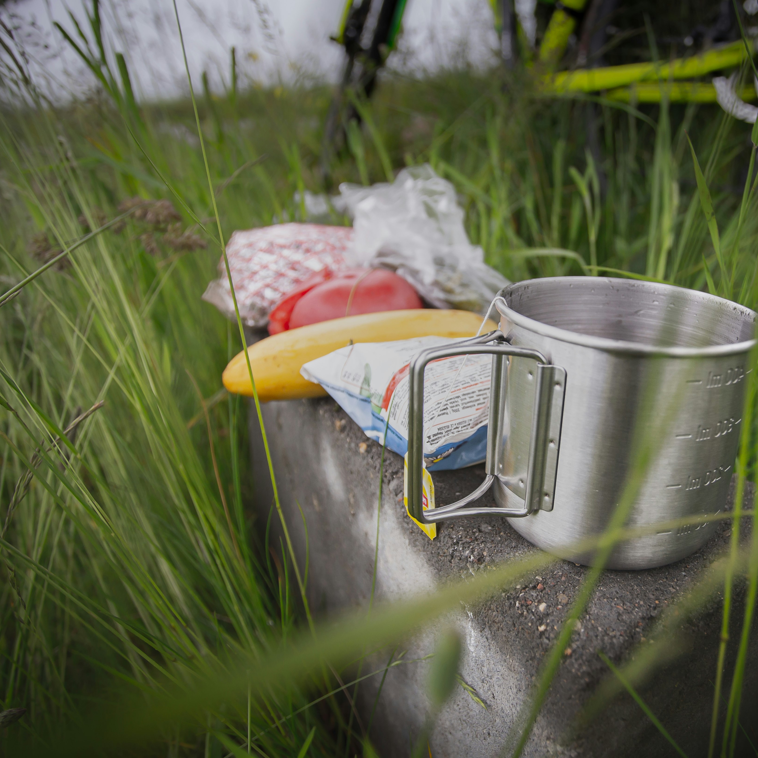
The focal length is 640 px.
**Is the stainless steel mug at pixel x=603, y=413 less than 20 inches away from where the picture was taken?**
yes

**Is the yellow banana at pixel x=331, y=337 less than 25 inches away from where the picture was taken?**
yes

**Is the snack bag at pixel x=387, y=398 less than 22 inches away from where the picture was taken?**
yes

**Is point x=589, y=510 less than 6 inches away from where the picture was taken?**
no

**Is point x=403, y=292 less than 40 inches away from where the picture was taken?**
yes

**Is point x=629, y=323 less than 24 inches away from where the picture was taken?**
yes

